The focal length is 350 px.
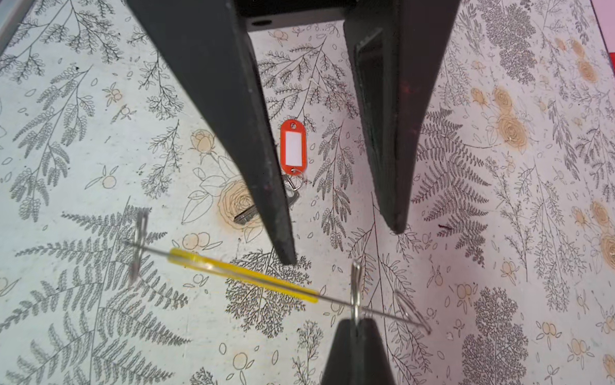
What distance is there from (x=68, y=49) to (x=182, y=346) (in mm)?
219

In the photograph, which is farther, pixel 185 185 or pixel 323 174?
pixel 323 174

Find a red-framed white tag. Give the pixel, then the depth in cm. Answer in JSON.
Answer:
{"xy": [293, 150], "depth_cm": 29.9}

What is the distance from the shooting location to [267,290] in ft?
0.880

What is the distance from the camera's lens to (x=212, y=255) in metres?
0.266

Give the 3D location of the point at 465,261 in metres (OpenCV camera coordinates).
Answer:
(0.148, 0.060, 0.315)

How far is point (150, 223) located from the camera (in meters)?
0.262

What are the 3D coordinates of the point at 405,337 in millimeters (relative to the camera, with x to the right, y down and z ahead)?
(80, 106, 283)

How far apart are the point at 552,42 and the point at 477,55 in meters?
0.166

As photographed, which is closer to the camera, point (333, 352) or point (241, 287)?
point (333, 352)

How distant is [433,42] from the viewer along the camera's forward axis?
8.1 cm

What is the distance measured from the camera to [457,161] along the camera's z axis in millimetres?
344

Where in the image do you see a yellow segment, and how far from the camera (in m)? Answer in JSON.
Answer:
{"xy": [244, 270], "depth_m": 0.264}

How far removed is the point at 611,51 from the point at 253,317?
691 mm

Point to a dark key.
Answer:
[250,213]

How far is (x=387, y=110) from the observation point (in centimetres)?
9.4

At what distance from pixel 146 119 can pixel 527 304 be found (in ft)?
1.196

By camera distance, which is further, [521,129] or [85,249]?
[521,129]

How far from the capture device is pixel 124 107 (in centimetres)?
27.9

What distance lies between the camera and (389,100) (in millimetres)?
91
